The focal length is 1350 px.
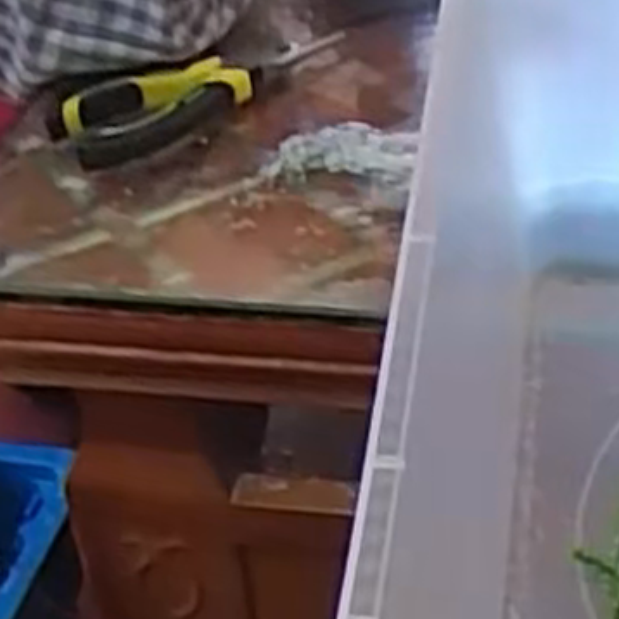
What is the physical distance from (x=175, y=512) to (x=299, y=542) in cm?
6.8

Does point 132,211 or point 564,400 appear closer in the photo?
point 564,400

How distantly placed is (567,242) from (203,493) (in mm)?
239

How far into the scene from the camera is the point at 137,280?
1.931 feet

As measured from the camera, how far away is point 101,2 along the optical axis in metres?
0.723

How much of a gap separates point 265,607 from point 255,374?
0.166m

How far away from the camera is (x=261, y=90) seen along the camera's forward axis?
717 millimetres

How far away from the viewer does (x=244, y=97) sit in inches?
27.84

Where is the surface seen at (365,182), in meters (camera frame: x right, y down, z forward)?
(0.026, -0.058, 0.633)

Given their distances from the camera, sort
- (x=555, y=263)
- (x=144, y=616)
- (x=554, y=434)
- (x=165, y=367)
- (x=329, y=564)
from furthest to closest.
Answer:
(x=144, y=616), (x=329, y=564), (x=165, y=367), (x=555, y=263), (x=554, y=434)

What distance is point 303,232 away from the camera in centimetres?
61.1

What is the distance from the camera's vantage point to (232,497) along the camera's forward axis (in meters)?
0.681

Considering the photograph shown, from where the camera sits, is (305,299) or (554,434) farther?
(305,299)

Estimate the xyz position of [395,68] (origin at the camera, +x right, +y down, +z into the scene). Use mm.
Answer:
(46, -126, 730)

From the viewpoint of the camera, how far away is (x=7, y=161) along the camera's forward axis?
0.692 metres

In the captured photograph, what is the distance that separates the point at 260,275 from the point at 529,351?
0.439 ft

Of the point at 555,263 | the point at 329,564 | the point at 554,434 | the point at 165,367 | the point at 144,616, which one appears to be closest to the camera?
the point at 554,434

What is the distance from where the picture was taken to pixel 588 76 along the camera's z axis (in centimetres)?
50.8

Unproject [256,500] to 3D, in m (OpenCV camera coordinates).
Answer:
(-0.027, 0.096, 0.677)

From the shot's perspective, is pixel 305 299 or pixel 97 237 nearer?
pixel 305 299

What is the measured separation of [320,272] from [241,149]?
0.382 feet

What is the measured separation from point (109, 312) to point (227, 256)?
6.0 cm

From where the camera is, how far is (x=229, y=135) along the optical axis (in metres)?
0.696
